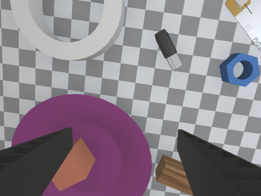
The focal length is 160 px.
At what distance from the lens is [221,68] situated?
0.592 ft

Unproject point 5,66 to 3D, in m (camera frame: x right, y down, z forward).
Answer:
(-0.152, -0.039, 0.206)

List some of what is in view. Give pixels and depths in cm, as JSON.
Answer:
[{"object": "plug", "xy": [168, 49], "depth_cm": 17.1}, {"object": "plate", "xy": [107, 144], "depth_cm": 21.2}, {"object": "block", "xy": [172, 174], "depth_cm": 19.0}, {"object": "cube", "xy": [74, 166], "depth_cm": 18.0}, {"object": "nut", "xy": [247, 70], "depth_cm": 17.5}]

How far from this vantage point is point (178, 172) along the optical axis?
0.189 m

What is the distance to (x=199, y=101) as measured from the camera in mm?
194

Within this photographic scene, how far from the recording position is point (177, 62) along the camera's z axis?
175 millimetres

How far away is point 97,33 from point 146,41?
0.184 ft

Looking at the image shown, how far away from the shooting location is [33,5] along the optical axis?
0.174m

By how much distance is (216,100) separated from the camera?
7.57 inches

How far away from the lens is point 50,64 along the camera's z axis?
20.1 centimetres

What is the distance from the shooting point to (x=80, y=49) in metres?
0.170

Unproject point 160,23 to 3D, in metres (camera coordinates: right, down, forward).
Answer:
(0.034, -0.083, 0.181)

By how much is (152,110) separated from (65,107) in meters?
0.105
